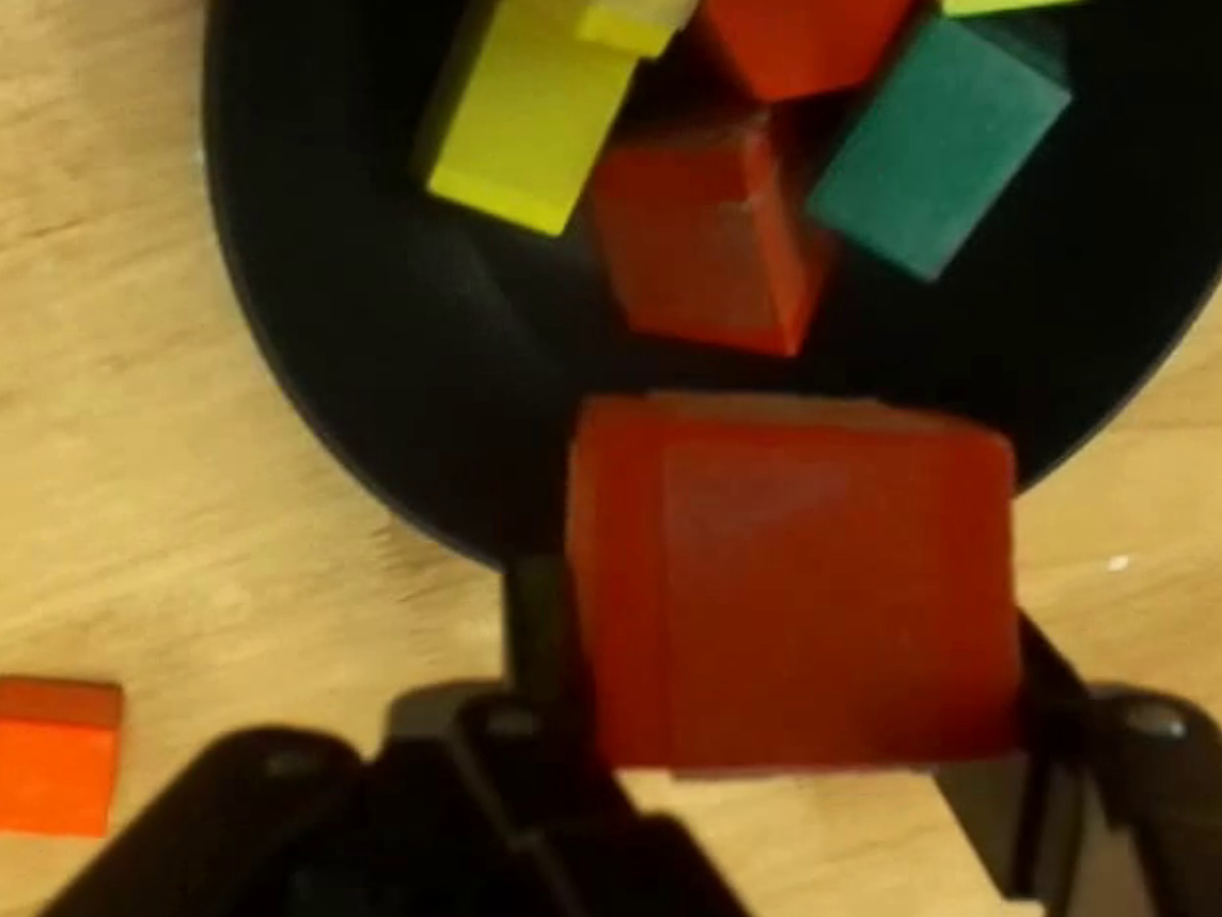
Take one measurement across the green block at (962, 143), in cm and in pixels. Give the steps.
True size ≈ 2.8 cm
Endpoints: (880, 85), (1012, 179)
Size in pixels = √((1012 − 880)² + (179 − 85)²) = 162 px
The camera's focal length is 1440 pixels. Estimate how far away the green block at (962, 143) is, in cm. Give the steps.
Depth = focal length × true size ÷ size in pixels = 1440 × 2.8 ÷ 162 = 24.9 cm
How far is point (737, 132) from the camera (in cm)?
25.0
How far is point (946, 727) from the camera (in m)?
0.141
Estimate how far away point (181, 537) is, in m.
0.313
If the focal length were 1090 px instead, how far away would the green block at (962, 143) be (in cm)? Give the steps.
Depth = focal length × true size ÷ size in pixels = 1090 × 2.8 ÷ 162 = 18.8 cm
